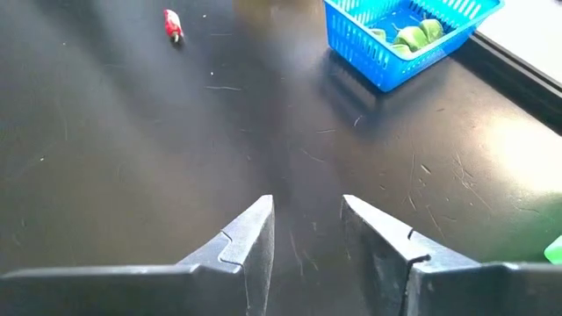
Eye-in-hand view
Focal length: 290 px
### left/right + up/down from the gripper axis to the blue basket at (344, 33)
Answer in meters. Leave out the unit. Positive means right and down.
(+0.046, -0.072)

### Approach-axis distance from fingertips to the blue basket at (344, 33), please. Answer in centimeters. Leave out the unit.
20.9

